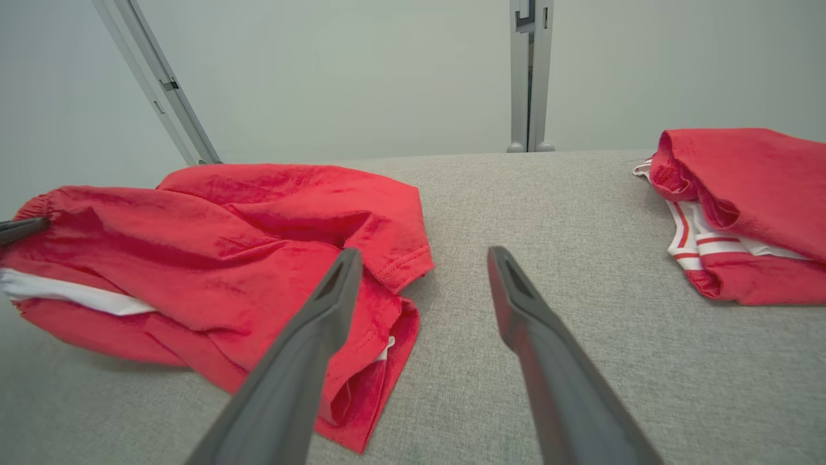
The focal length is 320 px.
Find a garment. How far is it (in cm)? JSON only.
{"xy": [212, 252], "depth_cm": 24.1}
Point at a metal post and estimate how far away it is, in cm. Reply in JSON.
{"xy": [530, 74], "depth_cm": 67.5}
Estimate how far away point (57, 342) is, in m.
0.28
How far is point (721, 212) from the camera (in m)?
0.21
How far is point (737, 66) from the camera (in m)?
0.54
